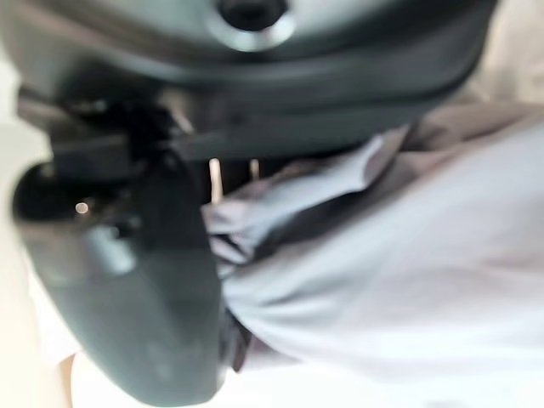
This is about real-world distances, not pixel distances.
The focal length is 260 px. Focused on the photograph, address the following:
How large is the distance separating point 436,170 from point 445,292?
4.8 centimetres

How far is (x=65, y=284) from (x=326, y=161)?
8.5cm

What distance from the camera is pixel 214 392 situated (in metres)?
0.115

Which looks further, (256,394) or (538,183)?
(256,394)

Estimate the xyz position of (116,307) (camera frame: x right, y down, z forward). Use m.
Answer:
(-0.042, 0.026, 0.070)

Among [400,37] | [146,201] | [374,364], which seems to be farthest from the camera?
[374,364]

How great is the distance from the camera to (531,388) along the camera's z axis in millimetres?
106

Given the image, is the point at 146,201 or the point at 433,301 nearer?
the point at 146,201

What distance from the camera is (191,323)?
0.086 m

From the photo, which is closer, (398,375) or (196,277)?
(196,277)

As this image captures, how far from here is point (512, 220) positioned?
3.48 inches

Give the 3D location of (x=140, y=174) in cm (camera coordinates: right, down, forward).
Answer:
(-3.2, -0.9, 6.3)

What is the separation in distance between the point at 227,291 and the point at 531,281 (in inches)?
4.34

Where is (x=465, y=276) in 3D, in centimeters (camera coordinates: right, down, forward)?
(7.1, 2.3, 9.3)

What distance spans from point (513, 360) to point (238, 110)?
129 millimetres

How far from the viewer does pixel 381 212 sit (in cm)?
10.5

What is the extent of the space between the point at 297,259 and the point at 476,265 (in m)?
0.064

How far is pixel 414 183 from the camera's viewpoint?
0.103 m

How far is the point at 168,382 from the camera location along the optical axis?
0.315 ft

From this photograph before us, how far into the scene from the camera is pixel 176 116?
60 millimetres

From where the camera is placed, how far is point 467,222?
9.4 centimetres

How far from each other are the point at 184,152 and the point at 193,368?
0.079 m

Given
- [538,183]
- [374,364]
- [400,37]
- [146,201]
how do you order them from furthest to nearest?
[374,364]
[538,183]
[146,201]
[400,37]
